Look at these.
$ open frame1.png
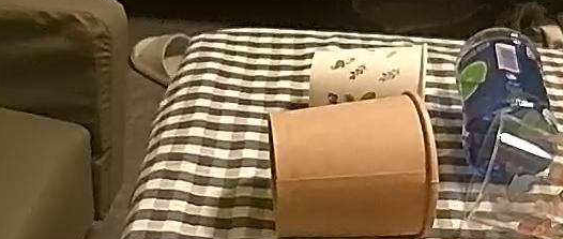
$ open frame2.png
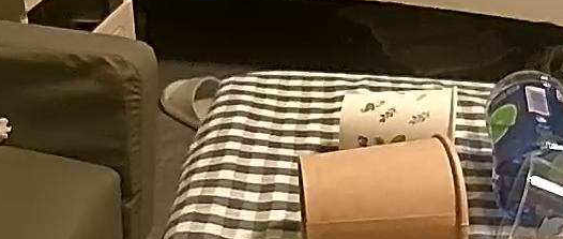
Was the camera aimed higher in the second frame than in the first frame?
yes
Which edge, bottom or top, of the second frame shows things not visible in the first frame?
top
